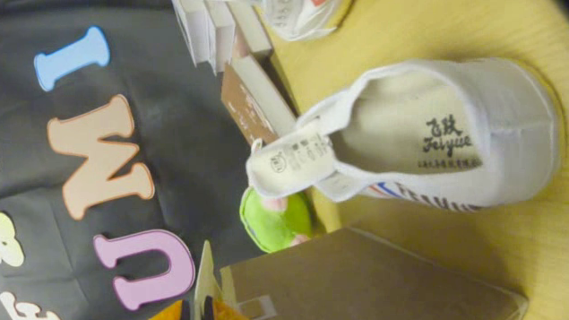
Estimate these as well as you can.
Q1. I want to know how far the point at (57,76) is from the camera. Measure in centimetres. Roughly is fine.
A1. 77 centimetres

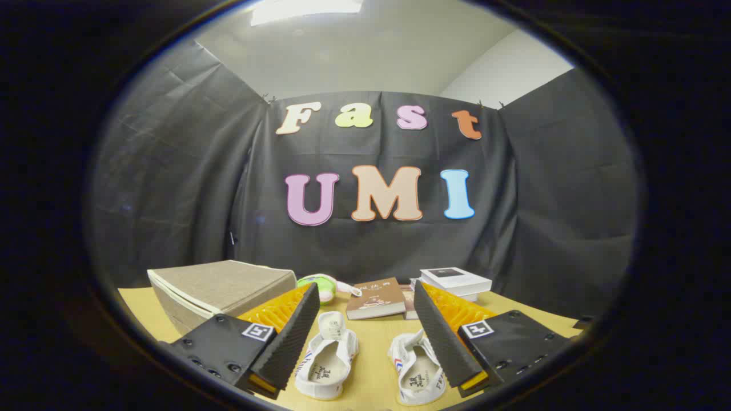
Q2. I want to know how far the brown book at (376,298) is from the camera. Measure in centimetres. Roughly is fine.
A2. 51 centimetres

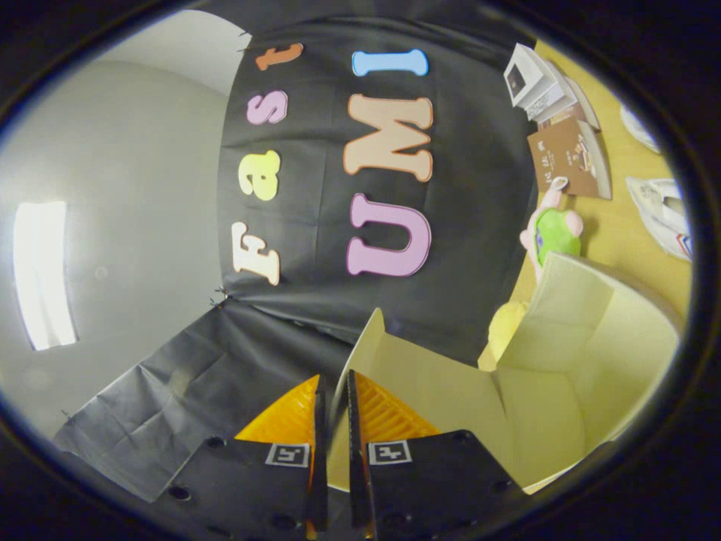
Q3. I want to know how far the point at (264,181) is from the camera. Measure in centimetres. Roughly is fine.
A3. 99 centimetres

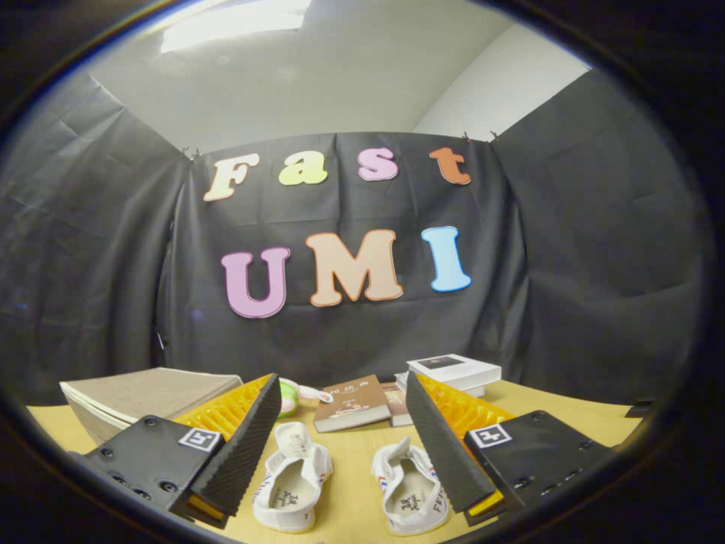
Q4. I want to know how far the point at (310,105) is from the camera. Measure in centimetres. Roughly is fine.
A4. 118 centimetres

